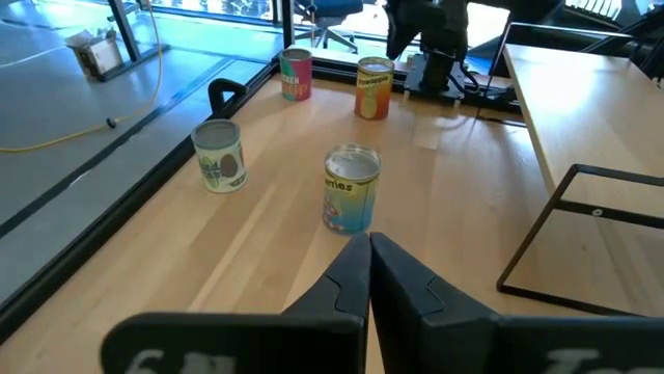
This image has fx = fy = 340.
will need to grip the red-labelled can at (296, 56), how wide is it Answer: Somewhere near 0.060 m.
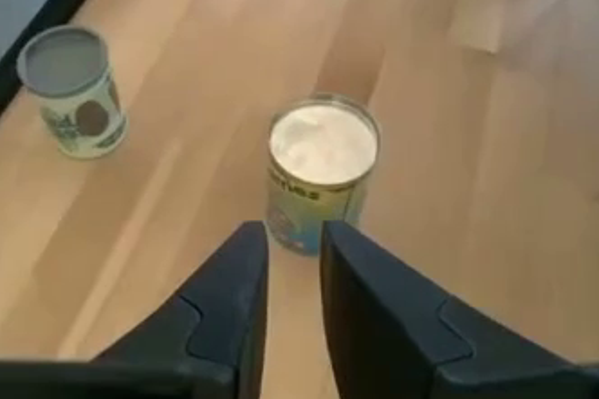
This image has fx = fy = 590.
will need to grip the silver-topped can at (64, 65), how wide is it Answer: Somewhere near 0.051 m.
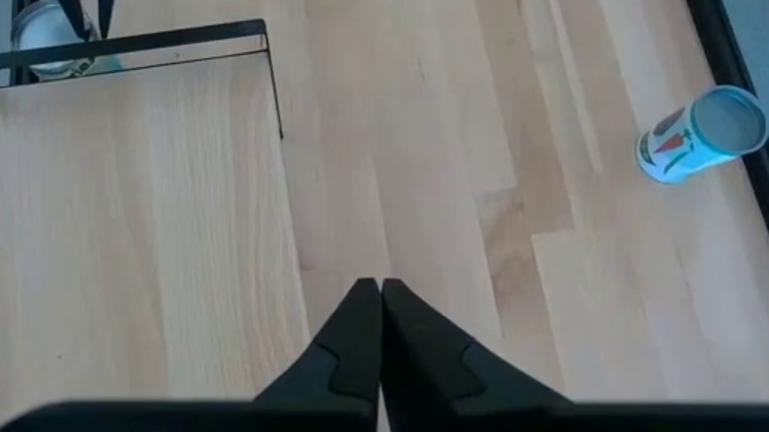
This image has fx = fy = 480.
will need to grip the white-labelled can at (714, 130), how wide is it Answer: Somewhere near 0.059 m.
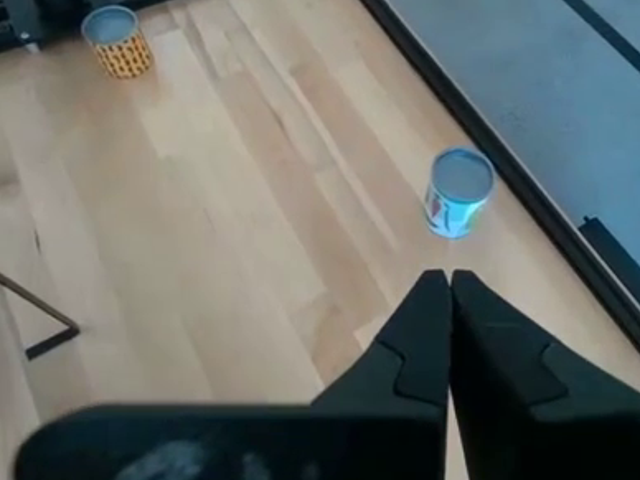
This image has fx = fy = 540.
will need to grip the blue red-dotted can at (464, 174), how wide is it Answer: Somewhere near 0.058 m.
